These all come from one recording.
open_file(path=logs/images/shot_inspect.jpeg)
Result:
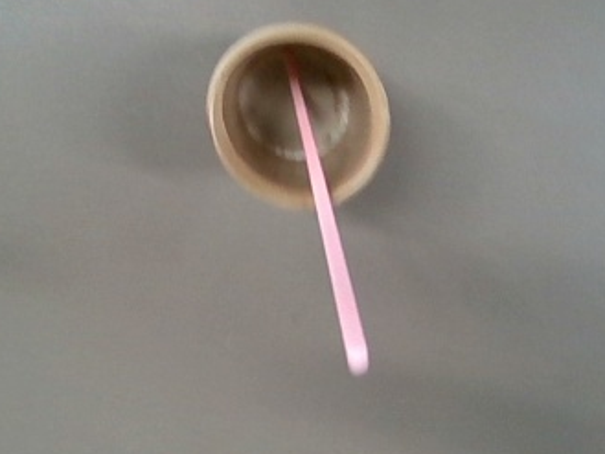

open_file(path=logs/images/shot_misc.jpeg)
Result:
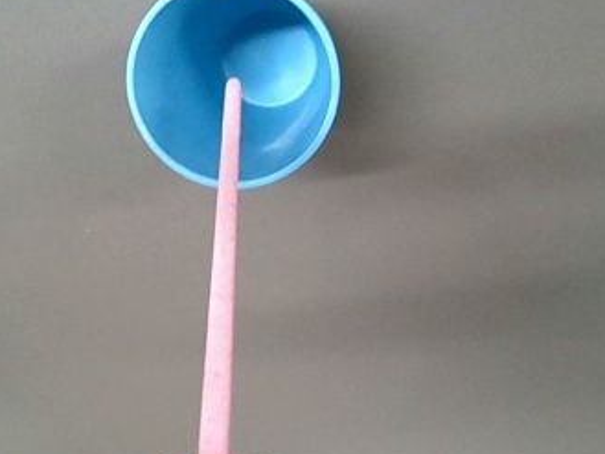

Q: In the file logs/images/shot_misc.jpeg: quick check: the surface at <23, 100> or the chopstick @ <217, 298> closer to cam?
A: The chopstick @ <217, 298>.
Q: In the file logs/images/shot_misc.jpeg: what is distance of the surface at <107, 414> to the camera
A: 43.6 centimeters.
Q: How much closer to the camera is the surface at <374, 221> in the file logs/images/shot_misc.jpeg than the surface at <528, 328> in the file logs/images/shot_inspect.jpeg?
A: 9.1 centimeters.
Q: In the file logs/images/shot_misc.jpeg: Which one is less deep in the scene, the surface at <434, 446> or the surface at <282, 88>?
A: The surface at <282, 88>.
